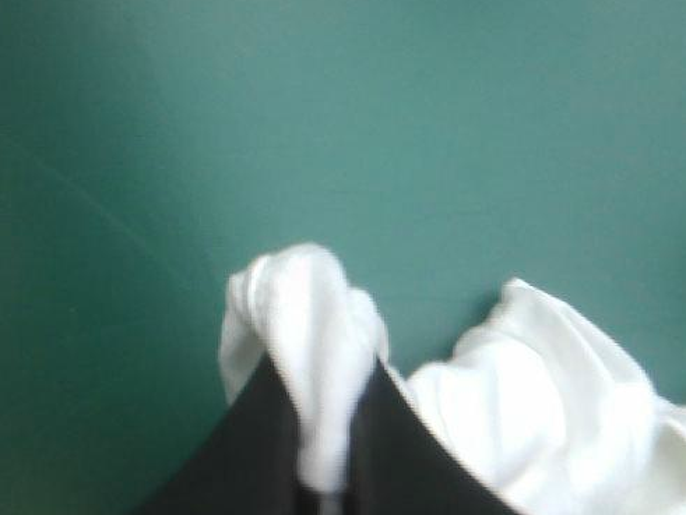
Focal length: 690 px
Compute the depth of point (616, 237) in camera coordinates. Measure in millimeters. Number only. 281
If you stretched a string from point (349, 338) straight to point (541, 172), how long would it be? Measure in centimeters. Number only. 20
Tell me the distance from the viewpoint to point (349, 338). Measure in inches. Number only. 4
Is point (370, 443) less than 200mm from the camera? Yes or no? Yes
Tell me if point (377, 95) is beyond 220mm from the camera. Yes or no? Yes
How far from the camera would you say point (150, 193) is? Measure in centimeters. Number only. 27
